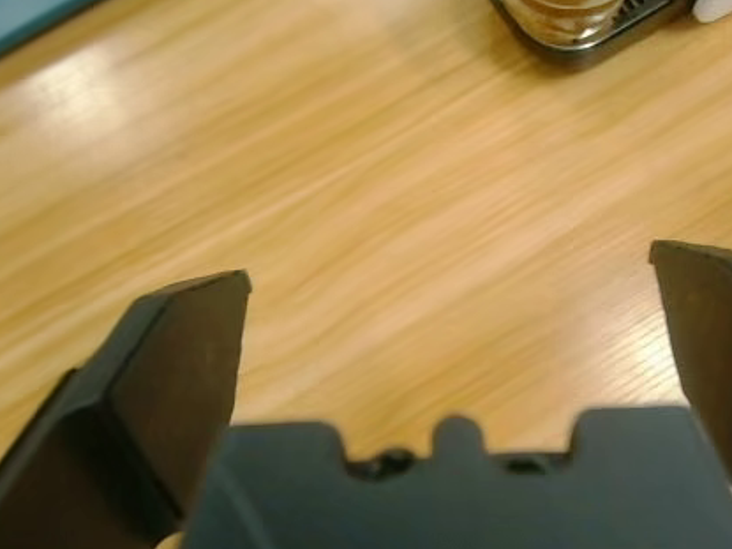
point (440, 300) depth (from camera): 26 cm.
point (217, 249) depth value: 29 cm.
camera range to point (455, 255): 27 cm.
